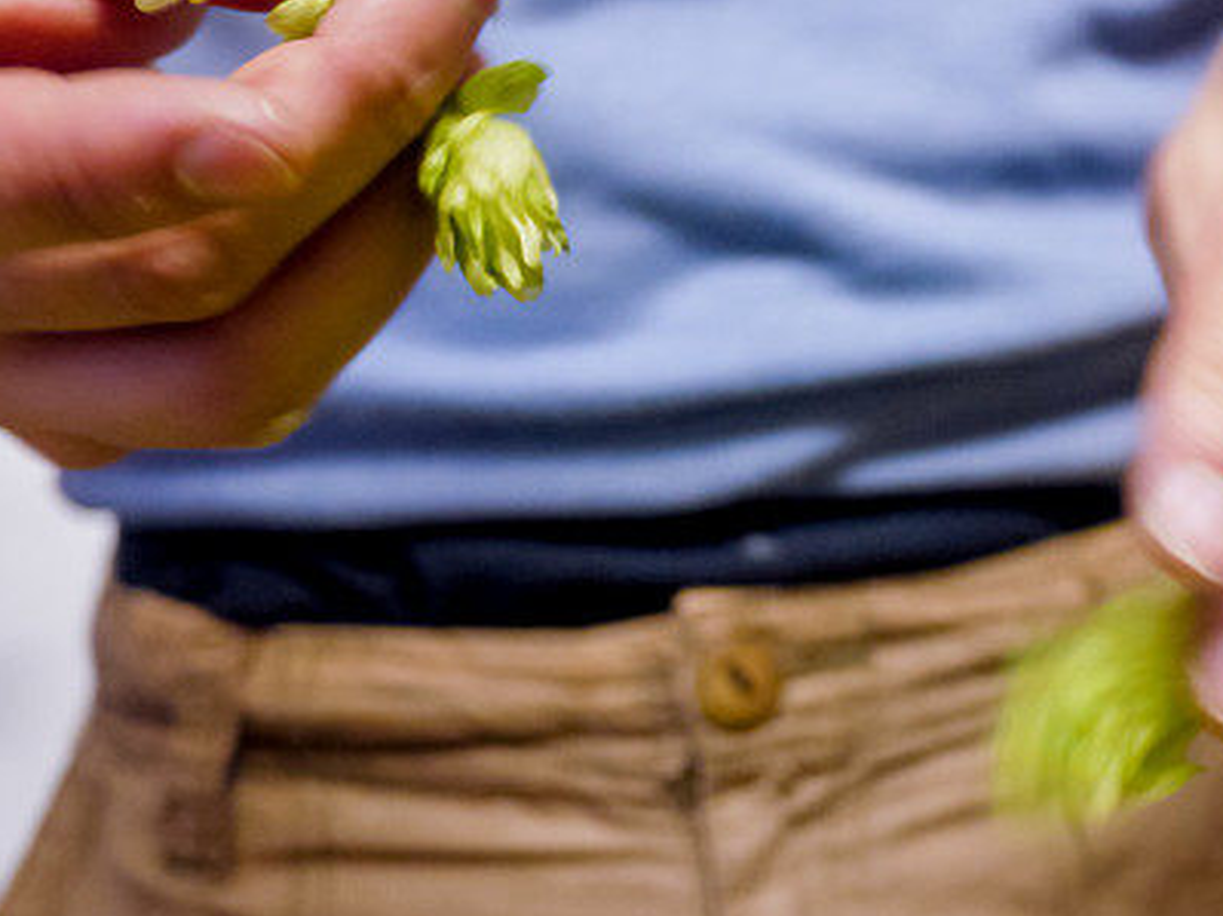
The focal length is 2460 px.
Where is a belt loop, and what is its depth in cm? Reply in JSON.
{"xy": [182, 715], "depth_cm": 53.2}
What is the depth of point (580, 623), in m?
0.536
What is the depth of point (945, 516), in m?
0.550
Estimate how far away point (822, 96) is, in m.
0.479
